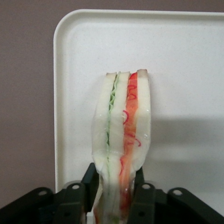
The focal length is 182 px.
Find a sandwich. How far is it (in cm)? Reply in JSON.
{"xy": [122, 121], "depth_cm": 13.5}
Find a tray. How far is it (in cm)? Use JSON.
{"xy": [203, 65], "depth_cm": 20.6}
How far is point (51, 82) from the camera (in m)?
0.218
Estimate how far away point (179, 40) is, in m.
0.204
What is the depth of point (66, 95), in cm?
21.5
